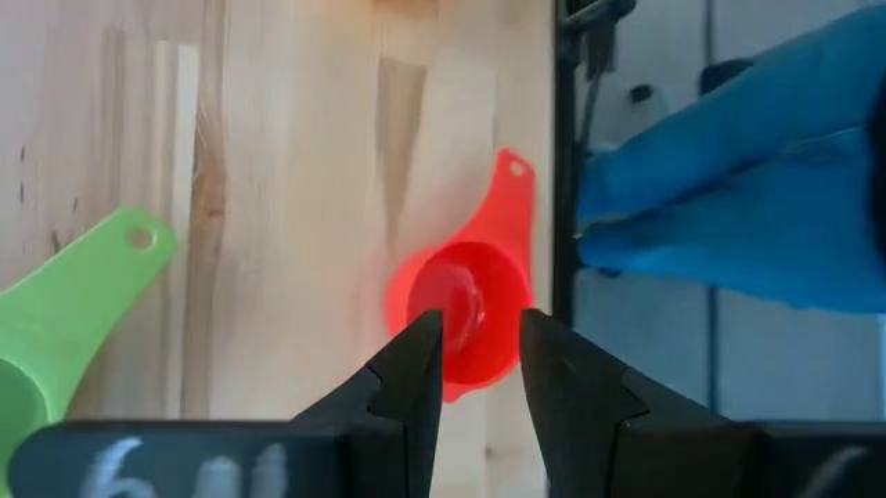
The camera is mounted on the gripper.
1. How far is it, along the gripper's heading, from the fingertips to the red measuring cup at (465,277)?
150 millimeters
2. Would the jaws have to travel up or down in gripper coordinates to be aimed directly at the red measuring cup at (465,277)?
down
